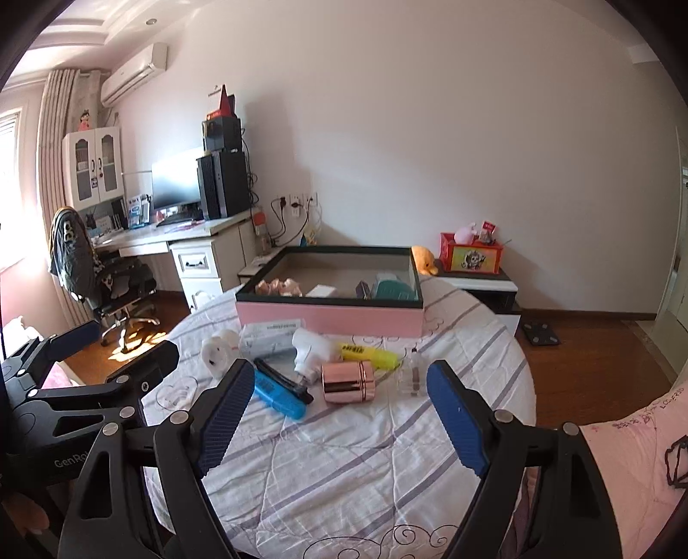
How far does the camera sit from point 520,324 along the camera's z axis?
1.459m

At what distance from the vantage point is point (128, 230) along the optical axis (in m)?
1.597

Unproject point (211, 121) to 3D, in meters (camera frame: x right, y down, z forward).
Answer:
(-0.680, -0.922, 1.073)

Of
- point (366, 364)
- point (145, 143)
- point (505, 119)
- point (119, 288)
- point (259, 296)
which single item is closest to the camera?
point (366, 364)

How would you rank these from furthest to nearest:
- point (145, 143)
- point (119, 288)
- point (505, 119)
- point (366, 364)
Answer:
point (145, 143) → point (119, 288) → point (505, 119) → point (366, 364)

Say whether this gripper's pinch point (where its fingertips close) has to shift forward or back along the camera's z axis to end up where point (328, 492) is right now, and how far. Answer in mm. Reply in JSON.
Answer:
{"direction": "forward", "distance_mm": 40}

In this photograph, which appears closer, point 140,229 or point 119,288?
point 119,288

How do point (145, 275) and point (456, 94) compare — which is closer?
point (456, 94)

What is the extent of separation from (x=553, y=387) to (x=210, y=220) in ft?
6.657

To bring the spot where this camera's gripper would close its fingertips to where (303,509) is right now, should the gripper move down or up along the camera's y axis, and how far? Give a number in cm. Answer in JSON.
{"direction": "down", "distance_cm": 13.1}

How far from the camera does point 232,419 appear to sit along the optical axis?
3.47 inches

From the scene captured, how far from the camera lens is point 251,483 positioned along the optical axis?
0.570 feet

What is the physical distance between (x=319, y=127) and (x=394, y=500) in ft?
5.161

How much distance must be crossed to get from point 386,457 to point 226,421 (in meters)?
0.172

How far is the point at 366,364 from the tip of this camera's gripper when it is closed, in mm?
138

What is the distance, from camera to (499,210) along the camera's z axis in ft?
4.212

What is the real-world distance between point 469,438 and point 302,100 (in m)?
1.638

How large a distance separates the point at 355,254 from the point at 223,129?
1.155 meters

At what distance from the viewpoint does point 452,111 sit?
109.8cm

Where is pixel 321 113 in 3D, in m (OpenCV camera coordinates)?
(-0.100, -1.009, 1.234)

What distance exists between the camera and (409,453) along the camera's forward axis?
0.653 ft

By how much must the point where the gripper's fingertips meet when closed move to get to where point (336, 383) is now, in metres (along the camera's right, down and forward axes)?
(-0.004, 0.050, 0.119)

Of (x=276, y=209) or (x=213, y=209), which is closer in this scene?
(x=213, y=209)

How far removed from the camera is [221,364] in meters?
0.291

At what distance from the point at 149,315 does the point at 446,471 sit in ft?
7.349

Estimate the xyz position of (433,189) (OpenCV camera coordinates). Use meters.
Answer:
(0.519, -0.580, 1.323)

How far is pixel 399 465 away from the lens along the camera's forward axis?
19.0 centimetres
